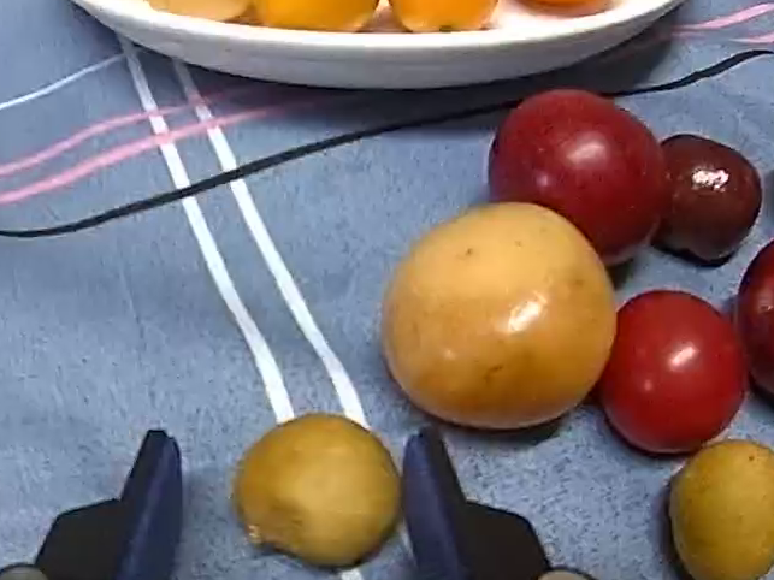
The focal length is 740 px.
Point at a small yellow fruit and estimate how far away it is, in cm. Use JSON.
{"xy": [317, 496], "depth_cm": 11.6}
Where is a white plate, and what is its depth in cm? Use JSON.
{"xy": [371, 57], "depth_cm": 17.6}
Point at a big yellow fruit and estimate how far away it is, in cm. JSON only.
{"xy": [497, 315], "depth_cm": 12.2}
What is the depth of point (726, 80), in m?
0.21
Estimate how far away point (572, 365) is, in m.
0.12
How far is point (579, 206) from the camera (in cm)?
14.5
